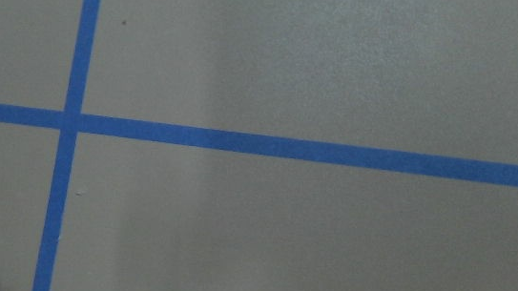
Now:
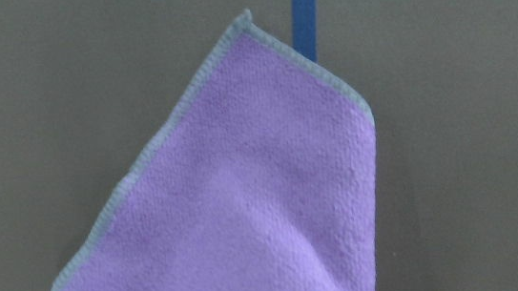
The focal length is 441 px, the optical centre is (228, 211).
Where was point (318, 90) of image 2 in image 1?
out of view
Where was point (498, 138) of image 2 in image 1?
out of view
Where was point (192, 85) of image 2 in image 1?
out of view
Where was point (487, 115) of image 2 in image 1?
out of view
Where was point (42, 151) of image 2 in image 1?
out of view
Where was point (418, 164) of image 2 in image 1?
out of view
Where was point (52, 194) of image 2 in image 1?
out of view
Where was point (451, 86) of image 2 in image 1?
out of view
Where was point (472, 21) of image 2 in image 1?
out of view
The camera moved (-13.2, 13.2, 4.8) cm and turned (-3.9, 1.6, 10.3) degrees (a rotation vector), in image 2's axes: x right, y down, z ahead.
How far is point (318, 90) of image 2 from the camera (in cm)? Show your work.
Same point in image 1: out of view, so can't triangulate
Estimated depth ≈ 17.9 cm
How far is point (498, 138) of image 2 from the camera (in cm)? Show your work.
Same point in image 1: out of view, so can't triangulate
Estimated depth ≈ 18.1 cm
